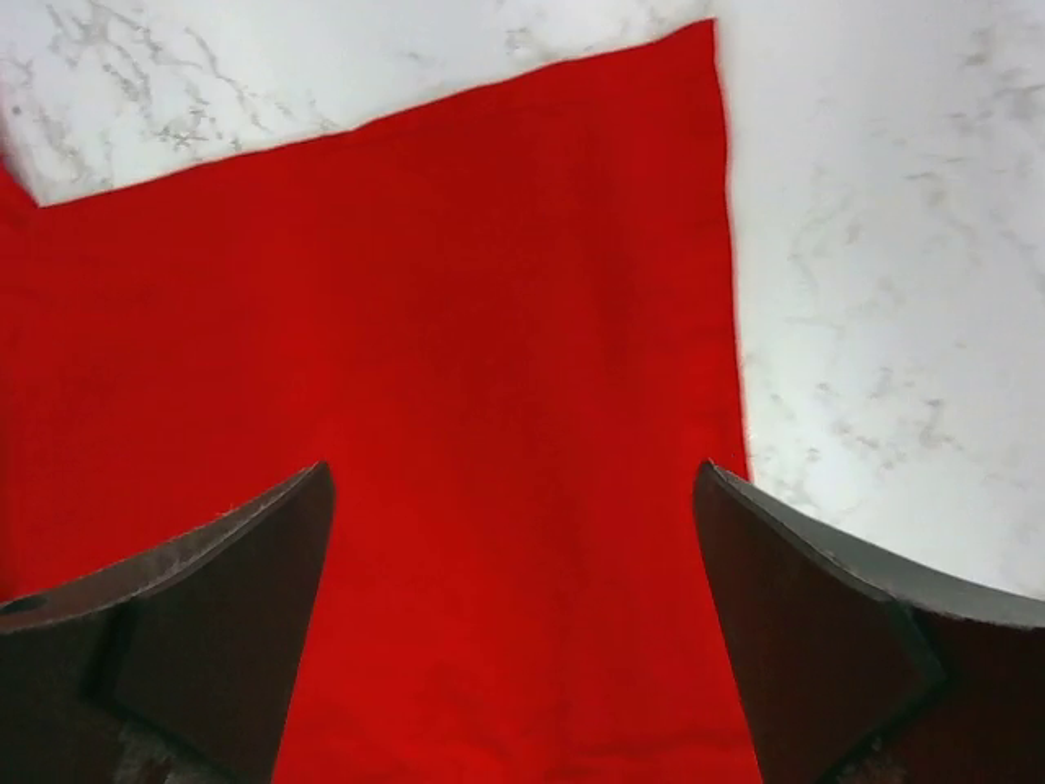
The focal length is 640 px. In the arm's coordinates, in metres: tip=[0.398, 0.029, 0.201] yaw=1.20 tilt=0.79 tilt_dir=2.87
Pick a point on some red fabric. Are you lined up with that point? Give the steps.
Red fabric: pixel (462, 301)
Spot straight below the gripper: (548, 404)
Error right in the image ≈ -0.043 m
Error up in the image ≈ 0.054 m
Image right, in the arm's axes = (cos(yaw), sin(yaw)) = (cos(1.20), sin(1.20)) = (0.362, 0.932)
Image up, in the arm's axes = (-sin(yaw), cos(yaw)) = (-0.932, 0.362)
Move = error right × image right + error up × image up = -0.043 × (0.362, 0.932) + 0.054 × (-0.932, 0.362) = (-0.066, -0.021) m
Target = tip + move = (0.398, 0.029) + (-0.066, -0.021) = (0.332, 0.008) m
Length of the move = √((-0.066)² + (-0.021)²) = 0.069 m
Lined up (within 0.02 m)? 0.069 ≥ 0.02, so no
